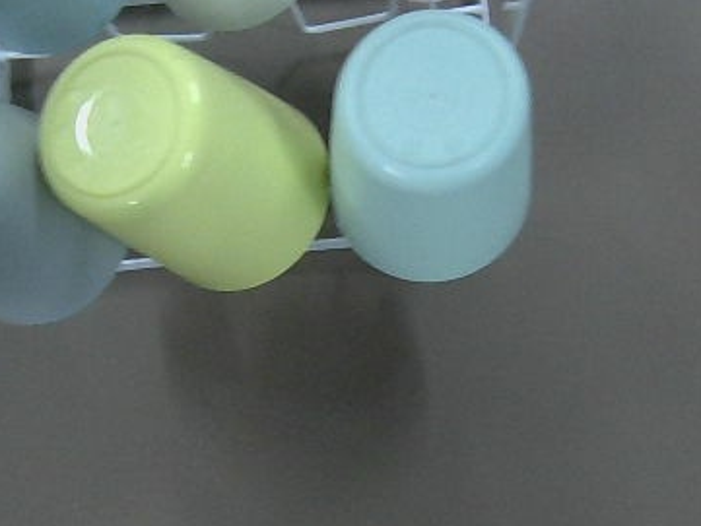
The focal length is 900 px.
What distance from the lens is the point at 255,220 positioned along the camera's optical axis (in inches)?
12.02

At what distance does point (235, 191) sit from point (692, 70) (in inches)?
10.01

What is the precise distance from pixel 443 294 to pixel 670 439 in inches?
4.84

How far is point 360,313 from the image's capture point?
1.369ft

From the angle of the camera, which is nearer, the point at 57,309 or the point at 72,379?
the point at 57,309

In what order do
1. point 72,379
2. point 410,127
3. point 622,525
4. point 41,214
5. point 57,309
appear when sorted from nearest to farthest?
point 410,127
point 41,214
point 57,309
point 622,525
point 72,379

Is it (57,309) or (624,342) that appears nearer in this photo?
(57,309)

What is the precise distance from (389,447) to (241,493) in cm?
7.0

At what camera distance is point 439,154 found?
26.7cm

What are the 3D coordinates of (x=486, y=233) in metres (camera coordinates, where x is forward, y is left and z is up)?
(0.309, -0.047, 0.010)

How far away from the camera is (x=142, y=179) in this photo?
26.9cm

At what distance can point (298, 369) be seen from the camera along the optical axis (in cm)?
41.4

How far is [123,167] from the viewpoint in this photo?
27.1 cm

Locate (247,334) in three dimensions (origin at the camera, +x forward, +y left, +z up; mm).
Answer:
(418, 47, -33)

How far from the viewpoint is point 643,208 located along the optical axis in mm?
420

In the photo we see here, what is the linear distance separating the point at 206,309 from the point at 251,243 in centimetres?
11.7

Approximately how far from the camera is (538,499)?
0.40m

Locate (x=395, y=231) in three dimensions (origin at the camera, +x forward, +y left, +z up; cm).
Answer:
(30.1, -1.5, 1.0)

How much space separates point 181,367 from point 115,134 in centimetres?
16.7

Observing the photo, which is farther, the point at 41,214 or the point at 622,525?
the point at 622,525

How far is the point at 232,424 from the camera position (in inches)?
16.16

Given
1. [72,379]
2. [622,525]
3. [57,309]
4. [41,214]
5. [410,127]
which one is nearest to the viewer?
[410,127]

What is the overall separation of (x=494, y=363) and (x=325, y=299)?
0.274 feet
